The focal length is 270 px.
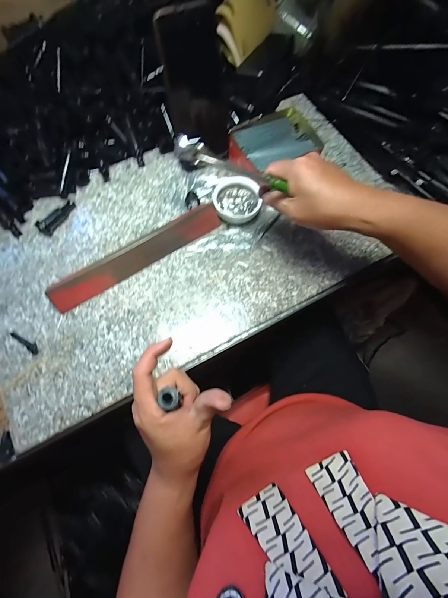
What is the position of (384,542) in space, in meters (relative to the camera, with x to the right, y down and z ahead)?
(0.096, 0.146, 0.159)

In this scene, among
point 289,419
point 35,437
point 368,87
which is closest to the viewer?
point 35,437

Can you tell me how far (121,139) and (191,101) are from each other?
182 millimetres

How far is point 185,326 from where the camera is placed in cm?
35.9

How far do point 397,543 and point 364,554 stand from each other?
22 mm

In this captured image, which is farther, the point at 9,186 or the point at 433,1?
the point at 433,1

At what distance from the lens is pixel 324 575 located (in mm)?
166

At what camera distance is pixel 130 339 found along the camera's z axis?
1.147 ft

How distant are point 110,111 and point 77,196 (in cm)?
15.1

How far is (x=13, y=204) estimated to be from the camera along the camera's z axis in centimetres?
38.0

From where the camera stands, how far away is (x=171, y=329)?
35.7 centimetres

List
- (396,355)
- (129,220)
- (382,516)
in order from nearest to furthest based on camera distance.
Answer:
(382,516) → (129,220) → (396,355)

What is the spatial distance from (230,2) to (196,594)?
742mm

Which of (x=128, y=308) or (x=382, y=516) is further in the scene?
(x=128, y=308)

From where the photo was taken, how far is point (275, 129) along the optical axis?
0.450 metres

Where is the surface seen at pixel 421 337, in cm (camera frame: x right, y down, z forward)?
(76.3, 15.1, 106.7)

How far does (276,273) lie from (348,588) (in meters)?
0.317

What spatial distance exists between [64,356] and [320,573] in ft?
1.090

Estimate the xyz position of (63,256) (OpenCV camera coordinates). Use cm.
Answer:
(-23.7, -6.2, 39.1)

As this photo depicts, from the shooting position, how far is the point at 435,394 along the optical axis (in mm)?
983

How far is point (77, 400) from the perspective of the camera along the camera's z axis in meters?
0.320

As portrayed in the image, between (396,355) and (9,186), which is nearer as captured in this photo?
(9,186)

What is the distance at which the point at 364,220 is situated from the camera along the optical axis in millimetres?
278
